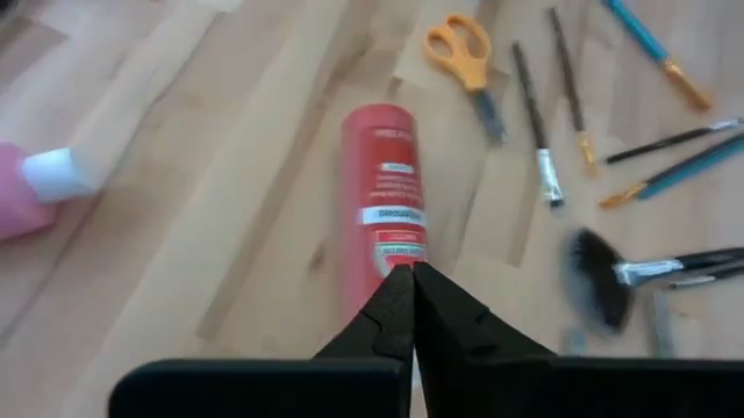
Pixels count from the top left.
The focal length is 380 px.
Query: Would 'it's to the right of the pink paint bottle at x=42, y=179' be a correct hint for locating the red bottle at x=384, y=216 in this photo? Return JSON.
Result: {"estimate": "yes"}
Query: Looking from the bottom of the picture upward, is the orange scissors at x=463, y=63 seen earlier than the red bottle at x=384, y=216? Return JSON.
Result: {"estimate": "no"}
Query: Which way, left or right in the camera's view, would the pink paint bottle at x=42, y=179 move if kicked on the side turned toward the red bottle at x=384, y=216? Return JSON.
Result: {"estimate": "left"}
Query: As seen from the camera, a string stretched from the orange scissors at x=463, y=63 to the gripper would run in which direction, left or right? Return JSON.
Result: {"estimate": "left"}
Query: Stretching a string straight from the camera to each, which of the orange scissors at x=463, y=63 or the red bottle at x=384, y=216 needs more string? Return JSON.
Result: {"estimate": "the orange scissors"}
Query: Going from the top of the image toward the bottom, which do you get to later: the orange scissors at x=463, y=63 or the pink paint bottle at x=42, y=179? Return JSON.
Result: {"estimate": "the pink paint bottle"}
